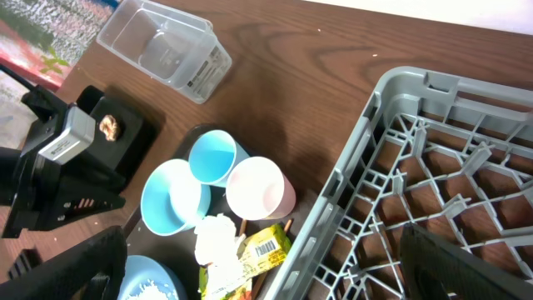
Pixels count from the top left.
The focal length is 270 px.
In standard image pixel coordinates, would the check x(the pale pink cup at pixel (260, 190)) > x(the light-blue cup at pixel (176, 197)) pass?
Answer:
Yes
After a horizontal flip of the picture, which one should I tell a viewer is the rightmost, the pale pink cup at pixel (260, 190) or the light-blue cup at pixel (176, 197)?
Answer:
The light-blue cup
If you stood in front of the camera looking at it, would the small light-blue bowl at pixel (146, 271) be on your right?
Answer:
Yes
